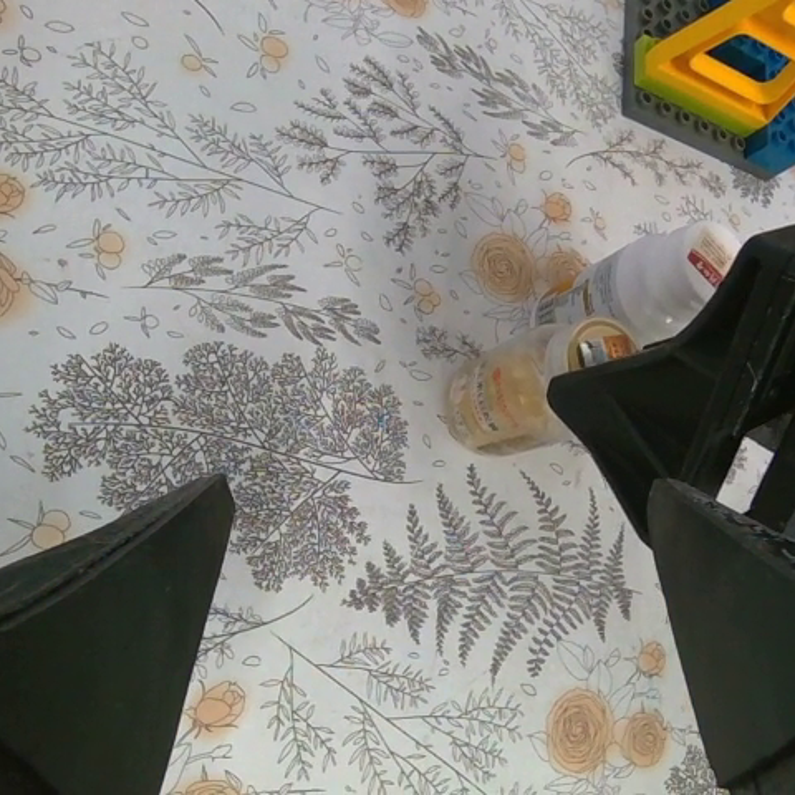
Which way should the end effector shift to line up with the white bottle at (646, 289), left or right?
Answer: right
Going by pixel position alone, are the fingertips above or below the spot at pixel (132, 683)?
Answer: above
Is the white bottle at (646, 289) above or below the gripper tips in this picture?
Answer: above
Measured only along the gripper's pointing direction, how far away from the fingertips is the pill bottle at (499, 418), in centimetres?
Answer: 10.3 cm
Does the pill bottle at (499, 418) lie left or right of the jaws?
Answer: right
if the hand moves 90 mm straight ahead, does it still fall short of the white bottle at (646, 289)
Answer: yep
